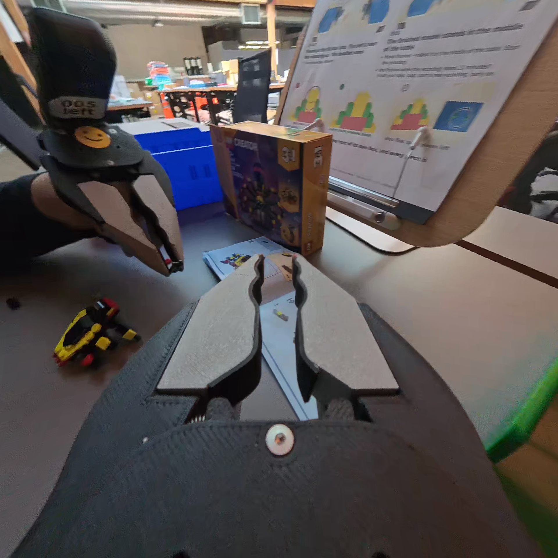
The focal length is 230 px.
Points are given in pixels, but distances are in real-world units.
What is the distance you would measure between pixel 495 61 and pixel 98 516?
34.4 centimetres

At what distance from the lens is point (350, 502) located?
42 mm

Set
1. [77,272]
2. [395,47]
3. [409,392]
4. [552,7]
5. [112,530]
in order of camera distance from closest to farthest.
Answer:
[112,530], [409,392], [552,7], [395,47], [77,272]

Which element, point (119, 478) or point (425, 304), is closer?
point (119, 478)

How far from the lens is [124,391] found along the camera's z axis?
0.062 metres

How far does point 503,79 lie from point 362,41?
16.9cm

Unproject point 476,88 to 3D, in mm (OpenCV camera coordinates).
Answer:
(173, -166, 205)

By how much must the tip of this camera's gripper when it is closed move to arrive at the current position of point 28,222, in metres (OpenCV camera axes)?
(-0.284, -0.050, 0.113)

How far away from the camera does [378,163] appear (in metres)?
0.268

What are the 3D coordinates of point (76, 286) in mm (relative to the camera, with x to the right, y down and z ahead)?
(-253, 9, 293)

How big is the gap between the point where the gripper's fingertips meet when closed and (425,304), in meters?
0.189

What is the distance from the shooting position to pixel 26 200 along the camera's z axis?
0.250 m

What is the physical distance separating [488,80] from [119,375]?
0.326 metres

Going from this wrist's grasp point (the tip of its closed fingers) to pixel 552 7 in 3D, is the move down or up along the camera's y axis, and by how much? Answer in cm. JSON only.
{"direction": "up", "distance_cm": 18.6}

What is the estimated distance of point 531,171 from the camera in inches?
56.59

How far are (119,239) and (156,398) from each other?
7.28 inches

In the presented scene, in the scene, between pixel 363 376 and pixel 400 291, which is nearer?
pixel 363 376

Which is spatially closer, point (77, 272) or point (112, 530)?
point (112, 530)

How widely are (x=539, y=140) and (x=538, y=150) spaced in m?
1.795

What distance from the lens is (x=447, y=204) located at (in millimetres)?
222

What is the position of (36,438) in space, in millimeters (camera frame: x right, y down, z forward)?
(-174, 115, 168)

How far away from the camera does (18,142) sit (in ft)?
2.656

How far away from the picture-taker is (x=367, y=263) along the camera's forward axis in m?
0.306

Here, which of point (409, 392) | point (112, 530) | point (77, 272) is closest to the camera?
point (112, 530)

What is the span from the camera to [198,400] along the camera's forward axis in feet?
0.202

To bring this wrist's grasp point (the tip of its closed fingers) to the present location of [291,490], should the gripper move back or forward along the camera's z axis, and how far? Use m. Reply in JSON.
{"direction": "back", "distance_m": 0.110}

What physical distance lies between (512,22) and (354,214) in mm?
187
